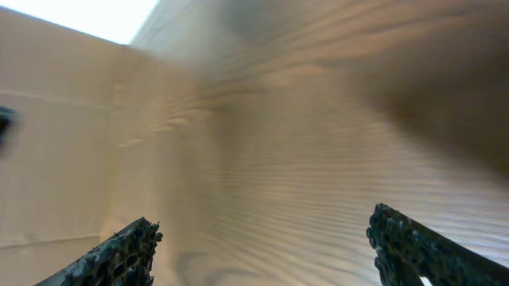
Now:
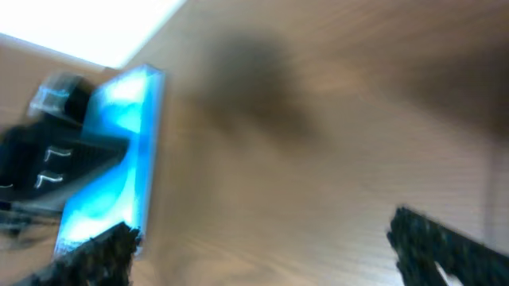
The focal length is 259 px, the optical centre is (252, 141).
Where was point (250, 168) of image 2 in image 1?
[353, 151]
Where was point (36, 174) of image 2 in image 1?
moved
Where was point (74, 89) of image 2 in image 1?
moved
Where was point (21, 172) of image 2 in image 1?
moved
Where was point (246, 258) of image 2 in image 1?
out of view
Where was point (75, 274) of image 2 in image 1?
on the gripper
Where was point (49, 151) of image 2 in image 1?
moved
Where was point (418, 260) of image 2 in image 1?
on the gripper
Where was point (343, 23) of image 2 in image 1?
out of view
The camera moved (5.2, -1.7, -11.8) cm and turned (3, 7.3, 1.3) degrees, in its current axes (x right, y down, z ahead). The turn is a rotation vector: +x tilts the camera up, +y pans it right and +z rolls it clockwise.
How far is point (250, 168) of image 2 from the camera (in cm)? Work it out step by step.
Same point in image 1: (353, 151)
Lens distortion: small
Without the rotation = (353, 151) rotated by (-3, -7.3, -1.3) degrees = (317, 162)
Disparity in x = 317 - 250 = 67 px
Pixels from centre = 317 - 252 = 65 px
Depth = (focal length * move right - pixels from centre * move ahead) / disparity = (259 * 5.2 - 65 * (-11.8)) / 67 = (1346.8 - (-767)) / 67 = 2113.8 / 67 = 31.5 cm
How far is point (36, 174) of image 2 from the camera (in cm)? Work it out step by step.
Same point in image 1: it moved, so can't triangulate
Estimated depth ≈ 18.7 cm
